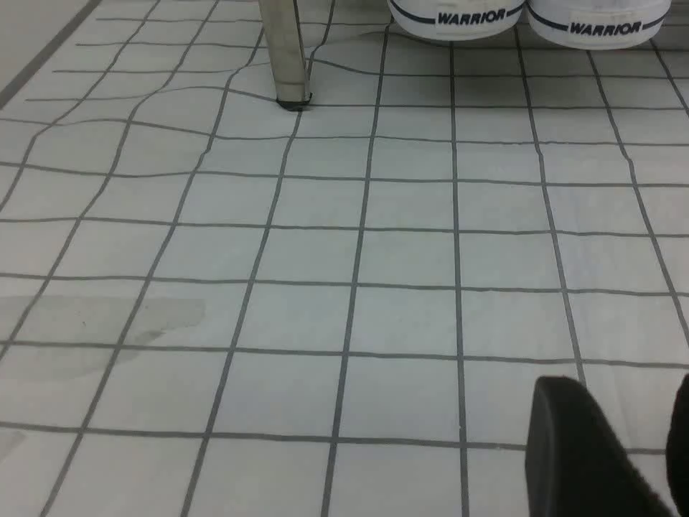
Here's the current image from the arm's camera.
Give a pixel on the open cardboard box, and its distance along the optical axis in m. not in this picture
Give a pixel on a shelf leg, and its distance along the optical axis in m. (287, 58), 0.392 metres
